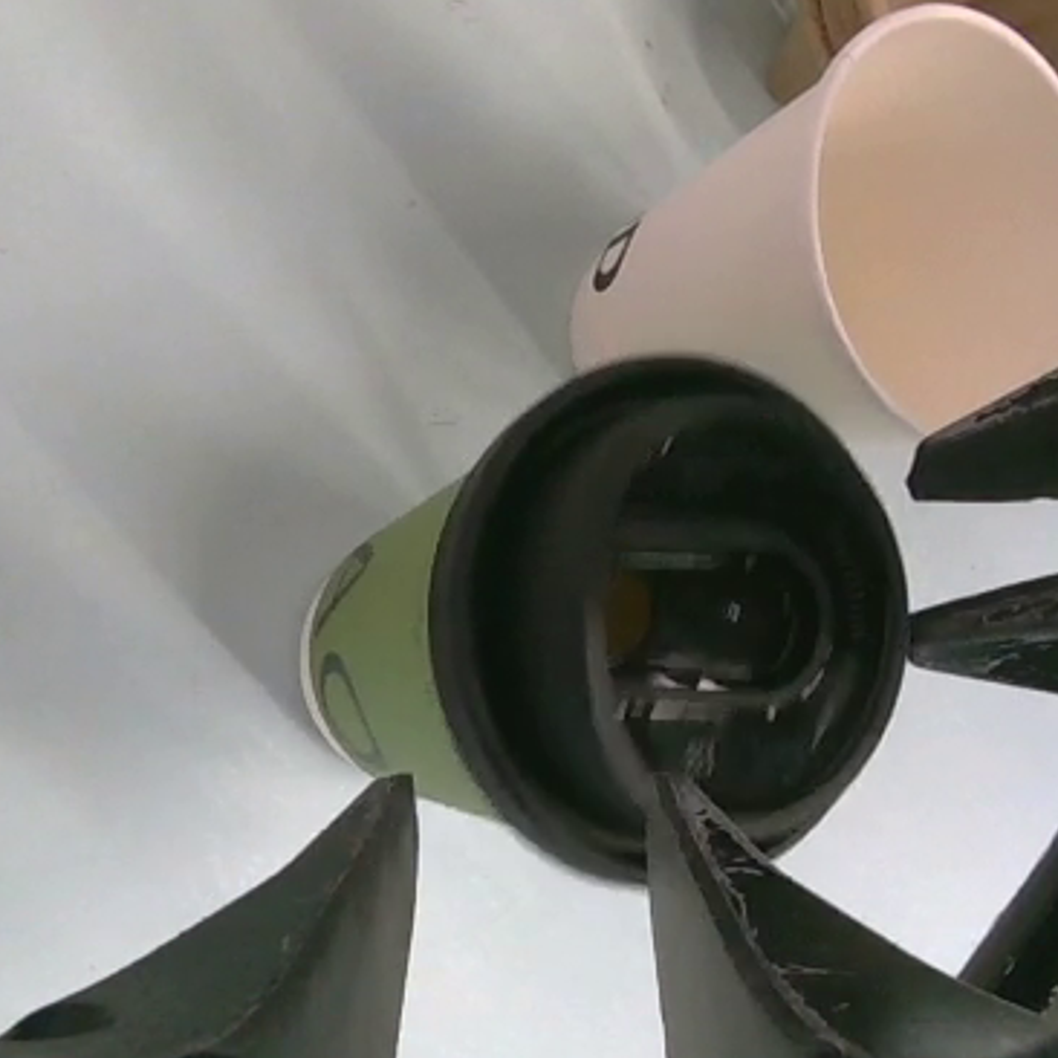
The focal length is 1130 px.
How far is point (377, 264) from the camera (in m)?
0.278
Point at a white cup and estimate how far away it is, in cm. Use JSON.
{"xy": [906, 238], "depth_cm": 26.9}
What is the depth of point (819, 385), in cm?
22.4
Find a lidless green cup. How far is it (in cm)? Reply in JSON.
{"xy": [657, 585], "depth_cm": 18.1}
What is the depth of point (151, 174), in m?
0.253
